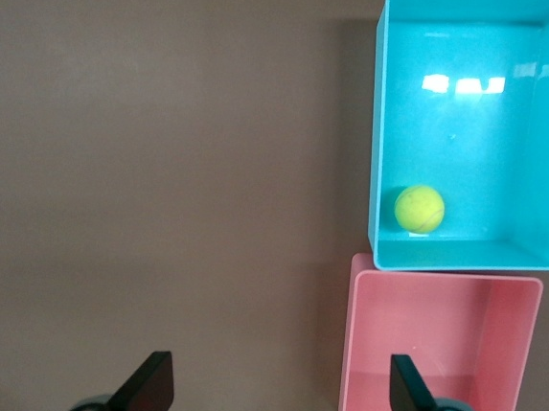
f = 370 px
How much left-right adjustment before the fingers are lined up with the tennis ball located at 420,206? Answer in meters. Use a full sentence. The lateral shift required before the jaws line up with the tennis ball located at 420,206 is 0.158 m to the right.
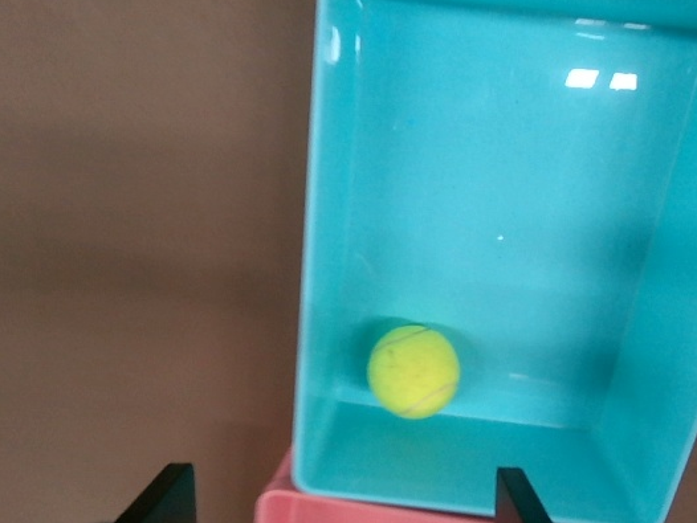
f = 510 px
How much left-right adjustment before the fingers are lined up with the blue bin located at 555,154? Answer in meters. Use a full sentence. The lateral shift required before the jaws line up with the blue bin located at 555,154 is 0.128 m to the right.
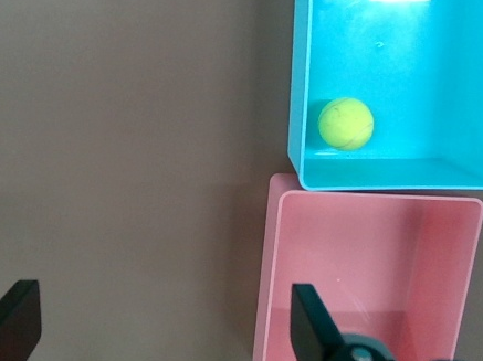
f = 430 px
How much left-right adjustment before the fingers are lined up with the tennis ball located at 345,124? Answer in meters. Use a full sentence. The lateral shift required before the jaws line up with the tennis ball located at 345,124 is 0.190 m to the right.
